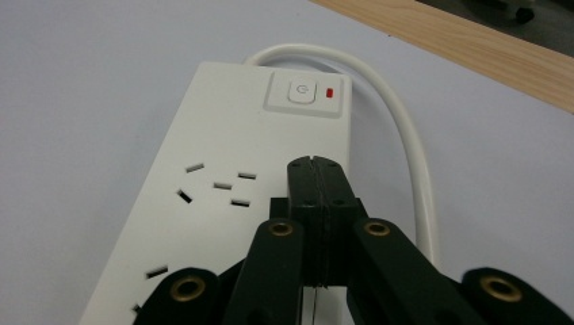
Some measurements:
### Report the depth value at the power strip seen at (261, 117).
Its depth is about 143 millimeters.

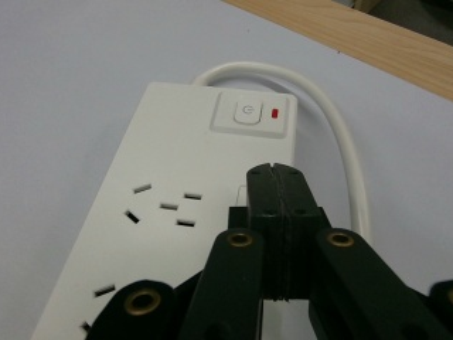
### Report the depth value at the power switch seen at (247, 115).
Its depth is about 157 millimeters.

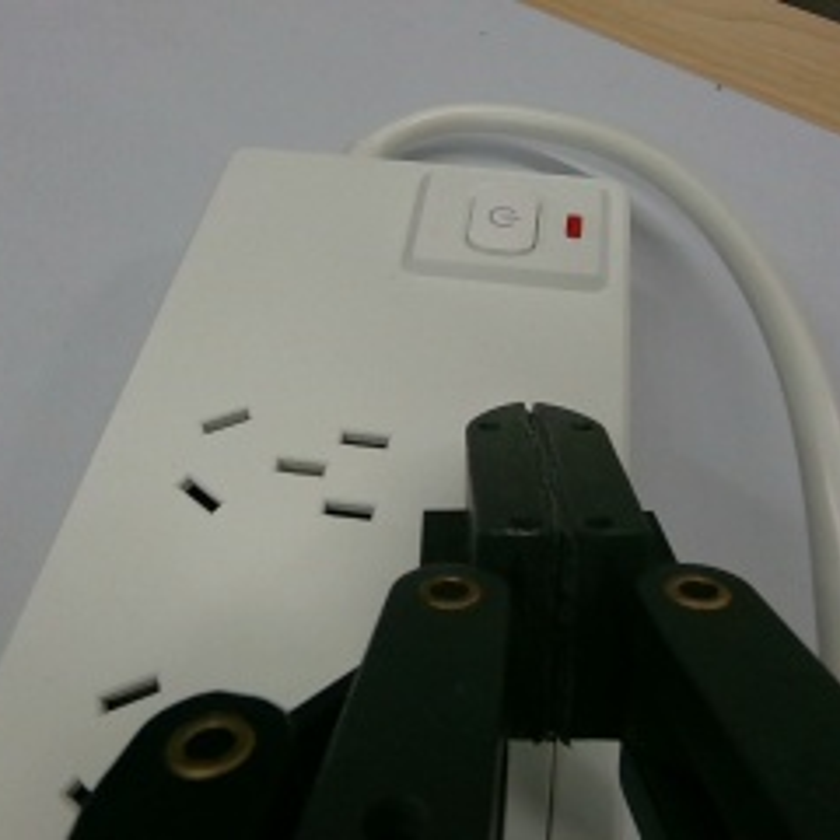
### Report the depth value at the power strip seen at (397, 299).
Its depth is about 140 millimeters.

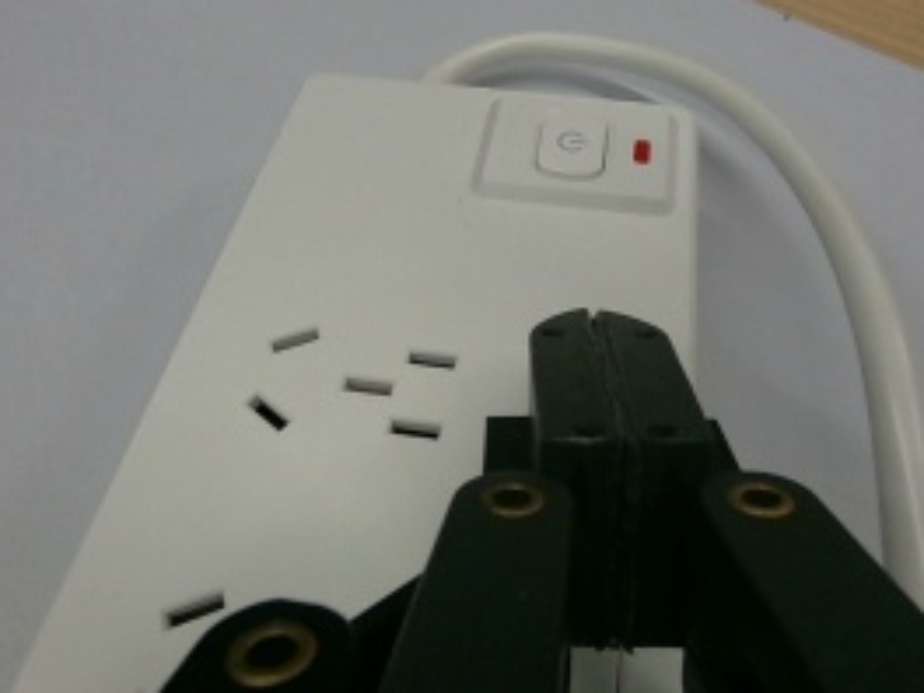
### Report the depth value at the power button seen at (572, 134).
Its depth is about 151 millimeters.

